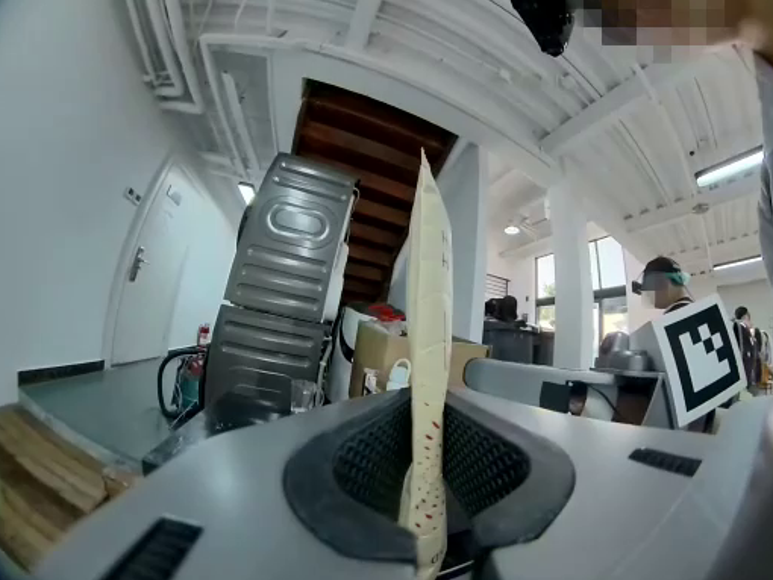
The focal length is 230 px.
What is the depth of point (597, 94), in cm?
116.8
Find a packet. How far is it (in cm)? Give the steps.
Pixel: (429, 352)
Edges: (409, 369), (449, 370)
Size in pixels = sqrt((449 - 409)**2 + (370 - 369)**2) = 40 px
Physical size ~ 1.6 cm
Distance from the camera = focal length * physical size / size in pixels = 230 * 1.6 / 40 = 9.2 cm
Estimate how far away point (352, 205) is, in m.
1.242
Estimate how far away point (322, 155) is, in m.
1.797
